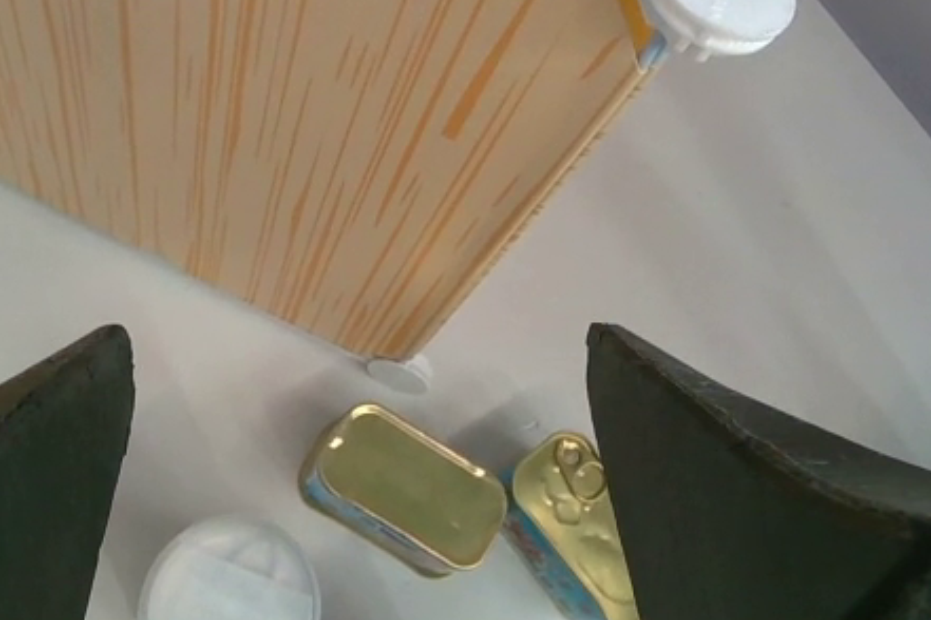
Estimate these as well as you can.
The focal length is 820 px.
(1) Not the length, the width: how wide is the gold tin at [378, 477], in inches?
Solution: It's about 2.4 inches across.
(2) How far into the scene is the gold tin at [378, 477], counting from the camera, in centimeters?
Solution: Its depth is about 40.2 centimeters.
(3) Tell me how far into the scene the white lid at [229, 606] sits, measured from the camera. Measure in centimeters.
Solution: 29.9 centimeters, roughly.
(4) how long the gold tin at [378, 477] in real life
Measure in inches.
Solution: I make the gold tin at [378, 477] about 3.8 inches.
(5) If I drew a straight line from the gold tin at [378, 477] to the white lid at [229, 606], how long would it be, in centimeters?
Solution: About 11.9 centimeters apart.
